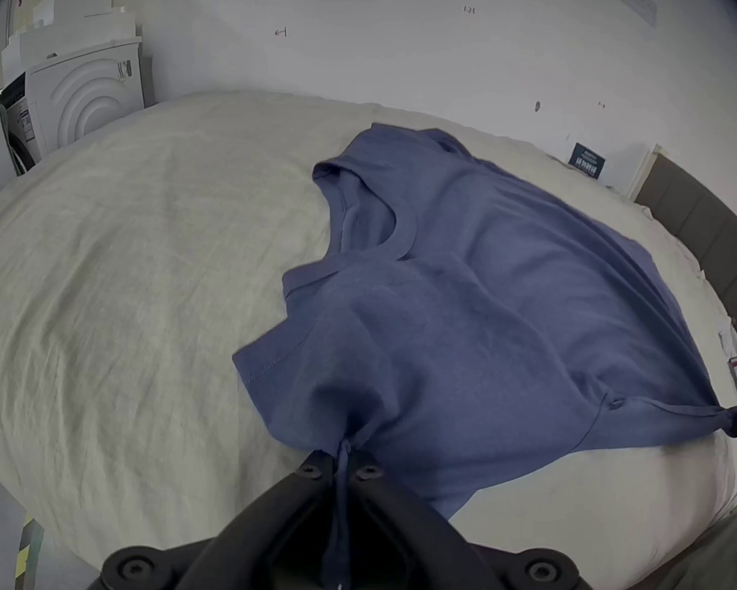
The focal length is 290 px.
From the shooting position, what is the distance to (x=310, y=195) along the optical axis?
282 mm

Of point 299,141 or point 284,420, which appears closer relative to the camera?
point 284,420

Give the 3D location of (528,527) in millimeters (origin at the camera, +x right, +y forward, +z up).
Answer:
(94, 109, -124)

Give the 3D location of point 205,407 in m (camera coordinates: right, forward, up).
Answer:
(-0.083, 0.123, -0.056)

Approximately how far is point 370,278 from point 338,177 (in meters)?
0.168

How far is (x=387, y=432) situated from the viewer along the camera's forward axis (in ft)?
0.411

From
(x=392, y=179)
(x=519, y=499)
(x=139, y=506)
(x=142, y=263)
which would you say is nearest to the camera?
(x=139, y=506)

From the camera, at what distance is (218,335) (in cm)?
15.4

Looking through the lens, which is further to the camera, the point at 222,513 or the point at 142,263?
the point at 142,263

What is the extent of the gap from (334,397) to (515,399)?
0.353 ft

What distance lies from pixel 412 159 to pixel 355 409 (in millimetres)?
341

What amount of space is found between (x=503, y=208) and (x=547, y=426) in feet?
0.873

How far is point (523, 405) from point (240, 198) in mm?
296

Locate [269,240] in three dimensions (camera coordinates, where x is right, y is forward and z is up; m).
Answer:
(-0.079, 0.223, 0.046)

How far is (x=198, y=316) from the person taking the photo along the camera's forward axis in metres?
0.160

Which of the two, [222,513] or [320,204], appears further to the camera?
[320,204]

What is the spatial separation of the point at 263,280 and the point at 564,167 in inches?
41.97

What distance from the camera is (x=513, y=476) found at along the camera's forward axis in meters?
0.126

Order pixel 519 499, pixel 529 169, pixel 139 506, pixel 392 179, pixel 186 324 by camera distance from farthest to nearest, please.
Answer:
pixel 529 169 → pixel 392 179 → pixel 186 324 → pixel 519 499 → pixel 139 506

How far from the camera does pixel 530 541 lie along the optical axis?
10.2 cm

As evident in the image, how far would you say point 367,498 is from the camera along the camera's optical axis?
0.070m

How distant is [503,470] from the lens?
0.126 metres

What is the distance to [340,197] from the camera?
0.905ft
